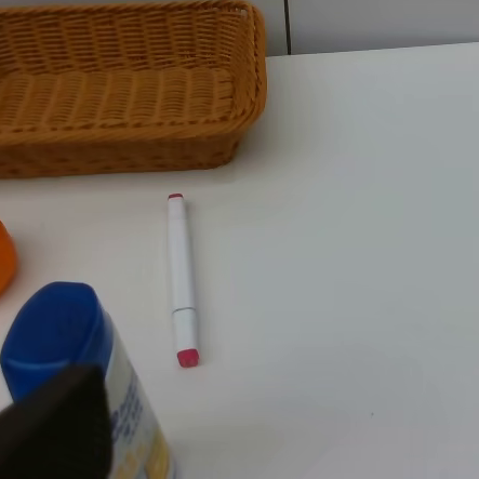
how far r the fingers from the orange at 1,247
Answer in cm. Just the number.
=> 39.5
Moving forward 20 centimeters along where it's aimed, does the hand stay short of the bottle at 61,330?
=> no
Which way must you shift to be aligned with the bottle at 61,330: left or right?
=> left
